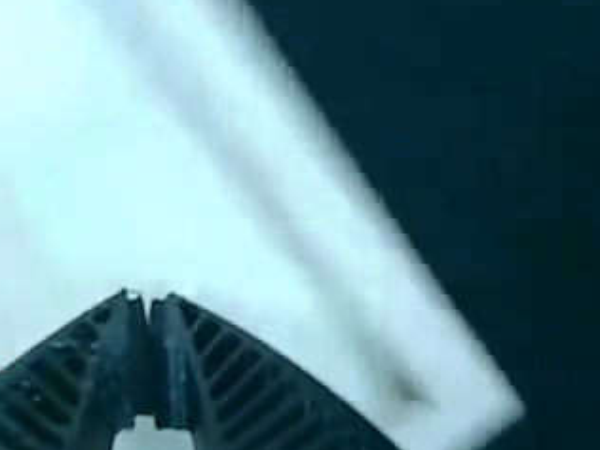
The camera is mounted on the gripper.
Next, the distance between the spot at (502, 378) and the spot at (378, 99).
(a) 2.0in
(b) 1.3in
(a) 2.0in
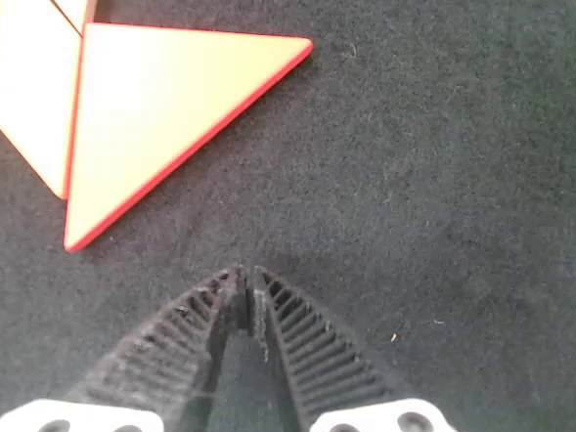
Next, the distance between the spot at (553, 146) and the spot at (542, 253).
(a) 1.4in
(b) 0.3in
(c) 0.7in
(a) 1.4in
